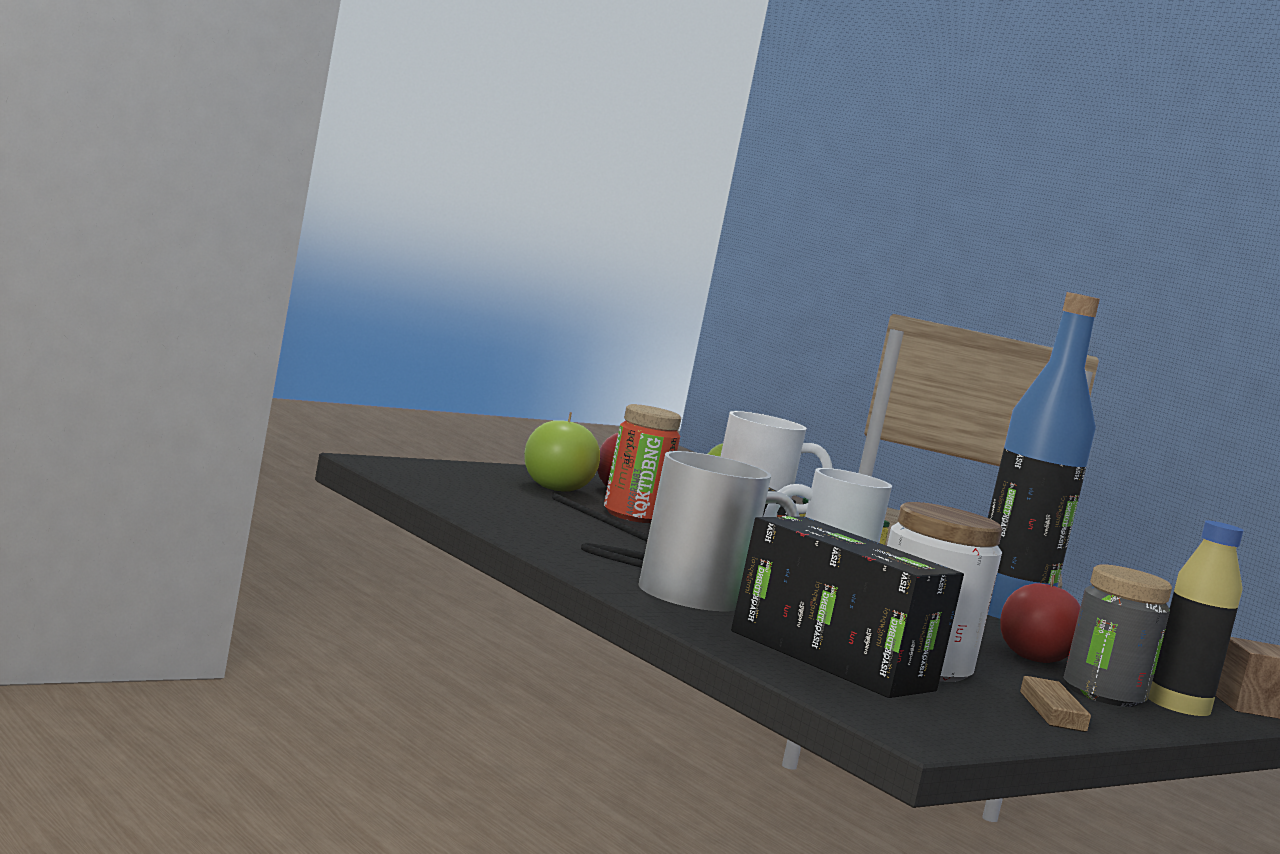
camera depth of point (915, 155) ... 20 feet
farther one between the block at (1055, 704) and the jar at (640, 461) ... the jar
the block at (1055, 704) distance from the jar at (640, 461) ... 2 feet
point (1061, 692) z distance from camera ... 4 feet
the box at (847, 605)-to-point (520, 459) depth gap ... 15 feet
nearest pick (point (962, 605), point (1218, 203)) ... point (962, 605)
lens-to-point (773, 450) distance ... 6 feet
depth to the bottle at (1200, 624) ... 5 feet
